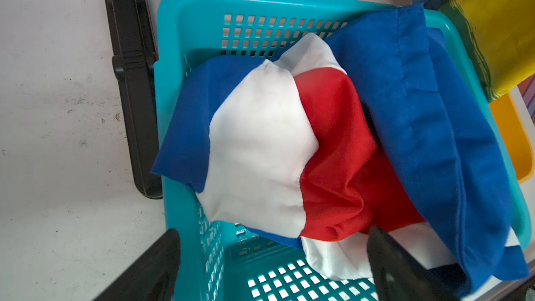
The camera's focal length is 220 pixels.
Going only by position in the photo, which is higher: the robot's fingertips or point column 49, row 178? point column 49, row 178
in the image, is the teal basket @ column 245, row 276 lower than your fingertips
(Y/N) Y
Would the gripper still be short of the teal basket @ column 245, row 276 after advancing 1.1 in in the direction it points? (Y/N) Y
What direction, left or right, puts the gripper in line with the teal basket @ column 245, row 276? left
